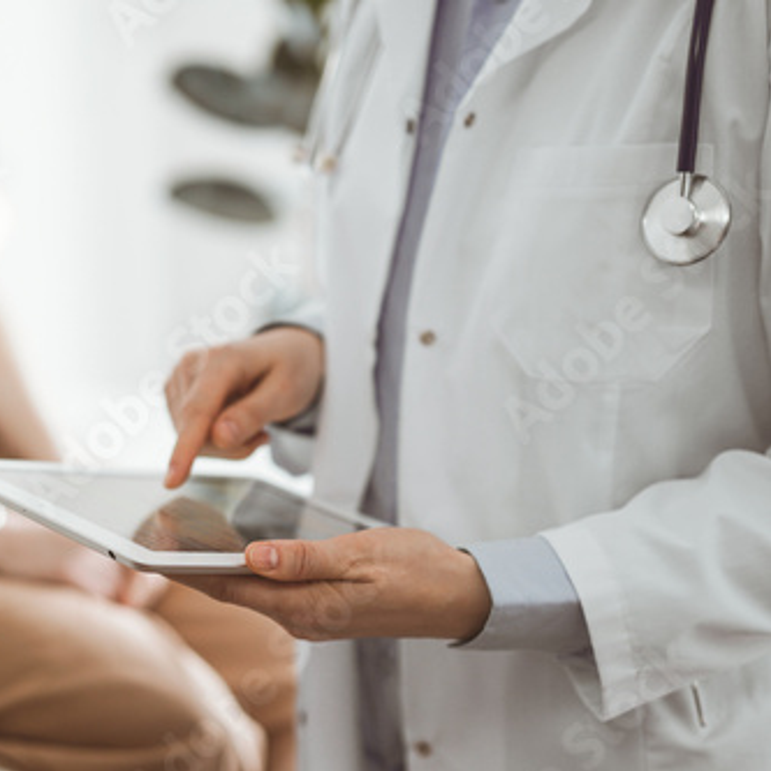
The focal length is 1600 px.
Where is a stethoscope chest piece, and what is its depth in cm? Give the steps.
Location: (686, 221)
Edge pixels: (658, 258), (714, 184)
Apparent size = √((714 − 658)² + (258 − 184)²) = 93 px
Actual size ≈ 4.5 cm
Distance from the camera = focal length × actual size / apparent size = 1600 × 4.5 / 93 = 77.4 cm
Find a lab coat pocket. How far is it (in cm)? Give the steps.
Location: (593, 269)
Edge pixels: (568, 149), (617, 383)
Apparent size = √((617 − 568)² + (383 − 149)²) = 239 px
Actual size ≈ 12.2 cm
Distance from the camera = focal length × actual size / apparent size = 1600 × 12.2 / 239 = 81.7 cm
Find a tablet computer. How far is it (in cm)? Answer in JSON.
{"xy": [156, 512], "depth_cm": 82.6}
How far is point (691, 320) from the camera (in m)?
0.79
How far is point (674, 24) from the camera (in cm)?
78.7
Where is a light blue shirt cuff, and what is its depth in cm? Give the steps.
Location: (529, 600)
Edge pixels: (494, 542), (561, 654)
Apparent size = √((561 − 494)² + (654 − 542)²) = 131 px
Actual size ≈ 6.3 cm
Distance from the camera = focal length × actual size / apparent size = 1600 × 6.3 / 131 = 76.9 cm
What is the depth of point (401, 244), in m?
0.92
